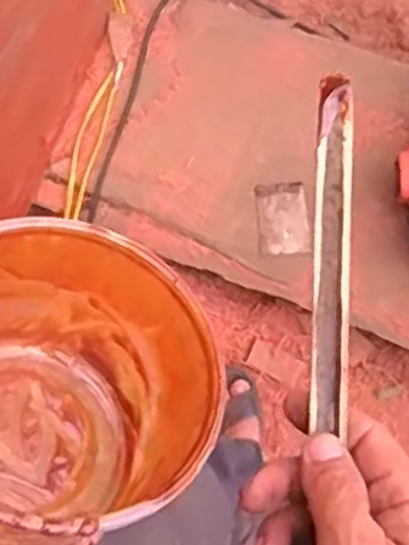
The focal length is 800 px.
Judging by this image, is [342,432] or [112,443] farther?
[342,432]

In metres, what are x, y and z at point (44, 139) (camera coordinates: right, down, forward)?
(-0.254, -0.211, 1.253)

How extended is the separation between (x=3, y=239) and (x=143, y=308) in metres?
0.064

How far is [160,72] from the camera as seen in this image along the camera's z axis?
130.9 centimetres

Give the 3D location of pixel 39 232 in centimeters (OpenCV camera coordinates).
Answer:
(-6.3, -1.5, 30.7)

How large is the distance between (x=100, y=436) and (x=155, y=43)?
3.504 feet

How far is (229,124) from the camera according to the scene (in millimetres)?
1282

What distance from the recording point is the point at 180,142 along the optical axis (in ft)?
4.232

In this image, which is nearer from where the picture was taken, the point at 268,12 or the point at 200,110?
the point at 200,110

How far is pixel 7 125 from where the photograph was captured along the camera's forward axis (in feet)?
3.602

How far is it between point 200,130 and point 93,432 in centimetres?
99.0

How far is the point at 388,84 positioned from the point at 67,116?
0.522m

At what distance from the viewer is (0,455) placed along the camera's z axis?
1.066ft

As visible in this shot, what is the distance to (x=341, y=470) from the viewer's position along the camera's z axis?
14.18 inches

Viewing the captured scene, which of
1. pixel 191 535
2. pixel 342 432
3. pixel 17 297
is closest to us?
pixel 17 297

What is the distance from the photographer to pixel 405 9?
141.3 centimetres

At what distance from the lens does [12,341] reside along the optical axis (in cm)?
35.1

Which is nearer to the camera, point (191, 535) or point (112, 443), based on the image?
point (112, 443)

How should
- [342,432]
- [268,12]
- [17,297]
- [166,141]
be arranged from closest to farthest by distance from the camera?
1. [17,297]
2. [342,432]
3. [166,141]
4. [268,12]

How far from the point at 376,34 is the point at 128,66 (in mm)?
463

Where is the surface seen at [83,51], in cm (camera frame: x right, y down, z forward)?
(-19.0, -34.6, 122.9)

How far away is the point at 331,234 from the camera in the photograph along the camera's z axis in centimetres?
39.3
